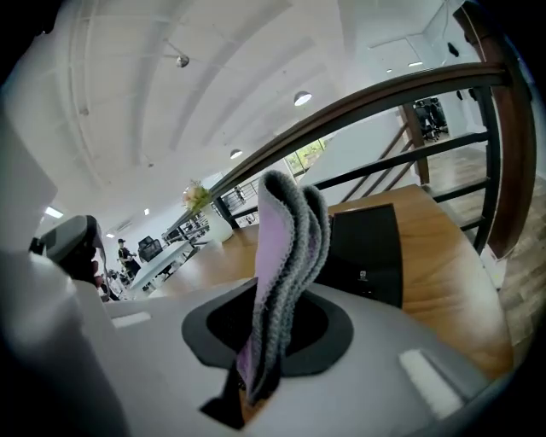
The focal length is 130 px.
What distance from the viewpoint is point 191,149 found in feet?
15.109

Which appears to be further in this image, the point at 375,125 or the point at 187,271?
the point at 375,125

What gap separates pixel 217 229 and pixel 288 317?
631 millimetres

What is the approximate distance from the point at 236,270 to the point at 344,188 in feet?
5.909

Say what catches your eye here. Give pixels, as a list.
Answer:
- telephone [368, 247]

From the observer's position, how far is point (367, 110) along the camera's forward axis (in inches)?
10.74

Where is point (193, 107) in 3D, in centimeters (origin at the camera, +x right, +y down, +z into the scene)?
(-228.3, -319.1, 278.4)

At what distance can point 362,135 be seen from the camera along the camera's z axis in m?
1.319

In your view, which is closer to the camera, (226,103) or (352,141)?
(352,141)

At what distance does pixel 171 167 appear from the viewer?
426.2 cm

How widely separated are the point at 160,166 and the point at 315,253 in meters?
6.081

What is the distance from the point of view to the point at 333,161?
5.407 feet

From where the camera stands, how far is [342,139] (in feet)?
4.920

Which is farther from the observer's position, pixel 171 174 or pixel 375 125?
pixel 171 174

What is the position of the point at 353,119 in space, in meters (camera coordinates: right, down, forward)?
(0.258, -0.307, 0.309)

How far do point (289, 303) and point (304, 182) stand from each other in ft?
6.828

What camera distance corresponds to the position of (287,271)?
7.3cm

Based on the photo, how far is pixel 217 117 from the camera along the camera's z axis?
11.958ft
